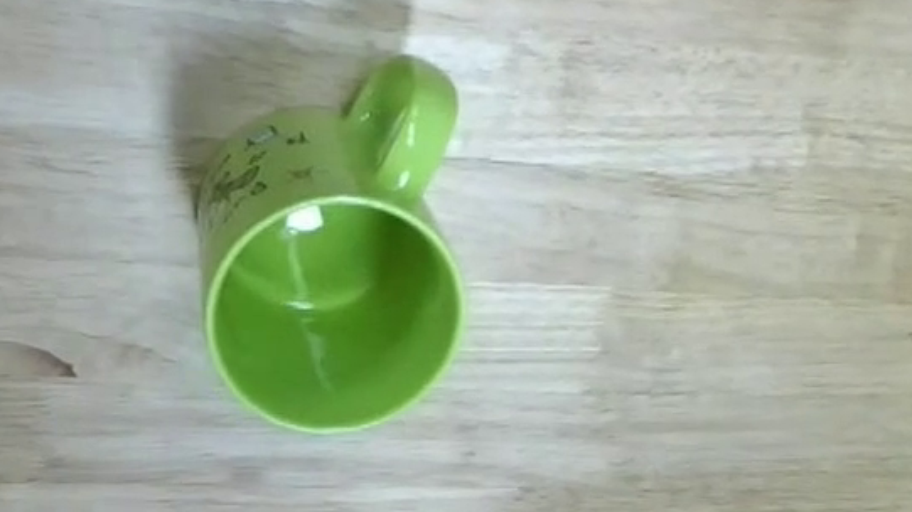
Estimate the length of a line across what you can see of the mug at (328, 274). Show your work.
True span ≈ 11.6 cm
Opposite edges: (324, 108), (333, 432)
Apparent span = sqrt((333 - 324)^2 + (432 - 108)^2) = 324 px
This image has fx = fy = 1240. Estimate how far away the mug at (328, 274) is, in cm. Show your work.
Distance = focal length * true span / apparent span = 1240 * 11.6 / 324 = 44.4 cm
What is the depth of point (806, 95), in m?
0.494
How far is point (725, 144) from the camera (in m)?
0.498
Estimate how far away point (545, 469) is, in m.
0.566
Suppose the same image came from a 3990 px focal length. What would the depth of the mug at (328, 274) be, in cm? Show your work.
Distance = focal length * true span / apparent span = 3990 * 11.6 / 324 = 142.9 cm
